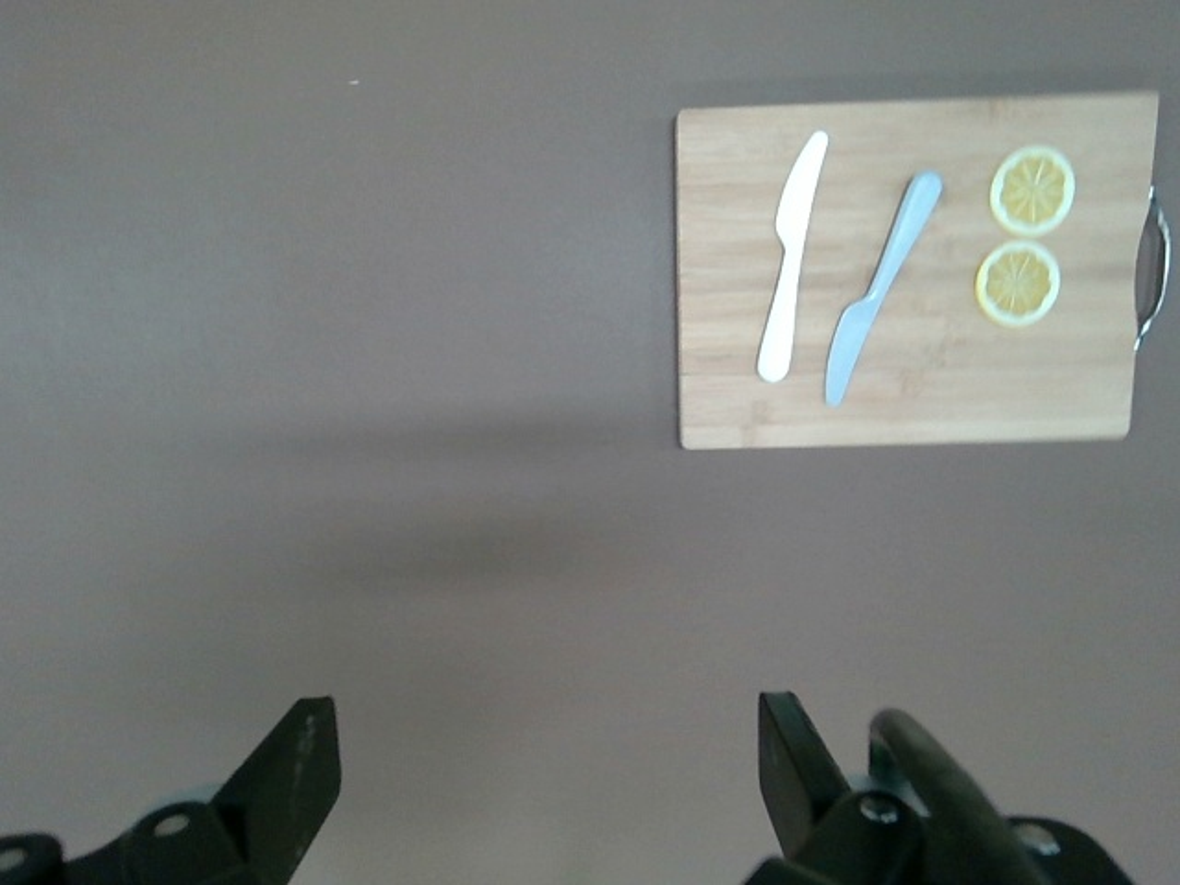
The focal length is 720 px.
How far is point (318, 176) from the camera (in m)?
0.514
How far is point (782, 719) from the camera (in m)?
0.134
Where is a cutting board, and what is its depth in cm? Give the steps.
Pixel: (944, 377)
Edge pixels: (680, 276), (1135, 265)
Apparent span = √((1135 − 680)² + (276 − 265)²) = 455 px
Real span ≈ 32.5 cm
Distance from the camera = focal length × real span ÷ apparent span = 720 × 32.5 ÷ 455 = 51.4 cm
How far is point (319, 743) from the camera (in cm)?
13.9
